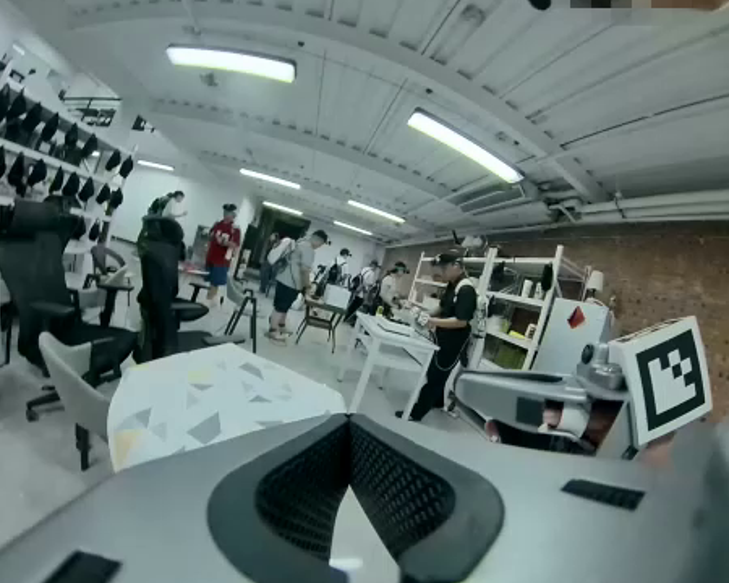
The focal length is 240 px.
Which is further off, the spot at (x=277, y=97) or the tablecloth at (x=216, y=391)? spot at (x=277, y=97)
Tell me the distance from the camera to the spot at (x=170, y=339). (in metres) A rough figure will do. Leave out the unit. 1.0
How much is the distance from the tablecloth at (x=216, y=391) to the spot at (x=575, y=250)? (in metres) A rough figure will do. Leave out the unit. 3.6
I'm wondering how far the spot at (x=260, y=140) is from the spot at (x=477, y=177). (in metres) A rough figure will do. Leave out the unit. 3.5
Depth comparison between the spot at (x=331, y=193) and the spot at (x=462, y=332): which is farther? spot at (x=331, y=193)
